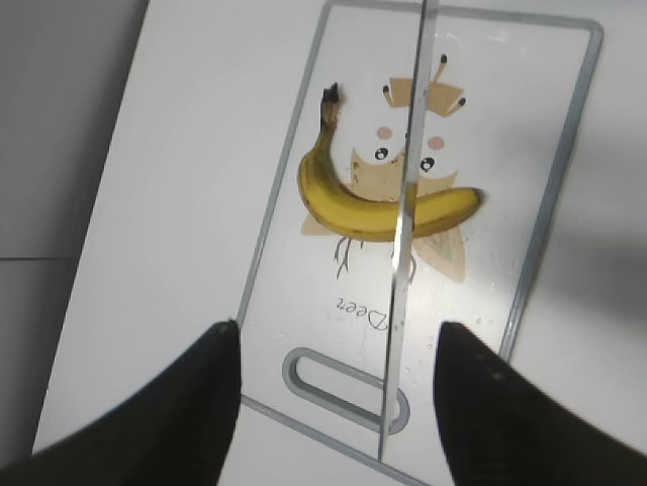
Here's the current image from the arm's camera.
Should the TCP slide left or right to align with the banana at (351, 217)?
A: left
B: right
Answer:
B
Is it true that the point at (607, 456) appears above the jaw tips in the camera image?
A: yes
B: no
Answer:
B
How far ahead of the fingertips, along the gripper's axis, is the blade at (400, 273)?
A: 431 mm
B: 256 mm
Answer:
B
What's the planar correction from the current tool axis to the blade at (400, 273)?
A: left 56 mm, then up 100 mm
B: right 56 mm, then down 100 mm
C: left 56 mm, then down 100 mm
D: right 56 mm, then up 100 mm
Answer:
B
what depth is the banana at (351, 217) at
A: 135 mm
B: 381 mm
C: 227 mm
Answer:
B
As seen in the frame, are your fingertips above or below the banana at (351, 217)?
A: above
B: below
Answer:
B
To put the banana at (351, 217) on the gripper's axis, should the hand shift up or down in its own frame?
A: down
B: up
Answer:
A
